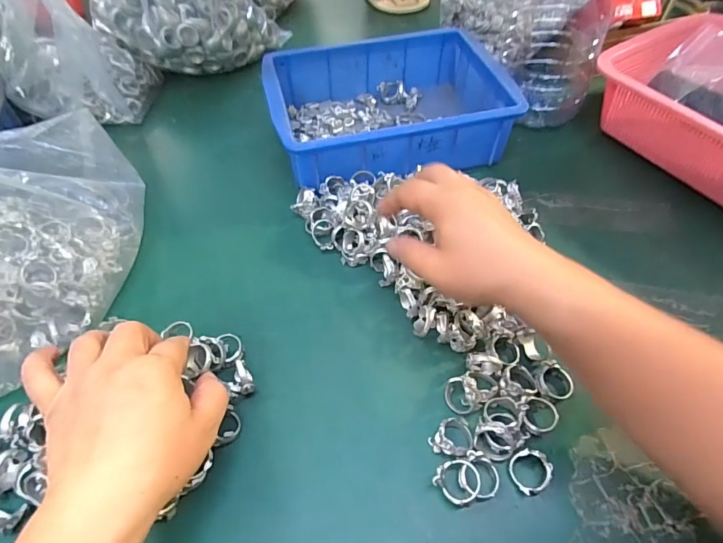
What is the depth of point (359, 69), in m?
0.44
